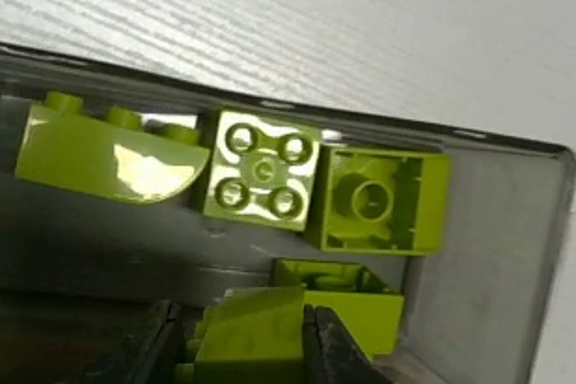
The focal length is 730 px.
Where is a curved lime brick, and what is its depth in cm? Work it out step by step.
Position in the image: (109, 153)
Opposite edges: (27, 133), (199, 172)
Span in the image = sqrt((199 - 27)^2 + (172 - 133)^2) = 176 px
Actual span: about 4.5 cm
Distance = focal length * actual span / span in the image = 730 * 4.5 / 176 = 18.7 cm
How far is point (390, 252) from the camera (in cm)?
22.5
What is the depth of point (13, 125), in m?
0.213
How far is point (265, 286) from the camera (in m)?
0.244
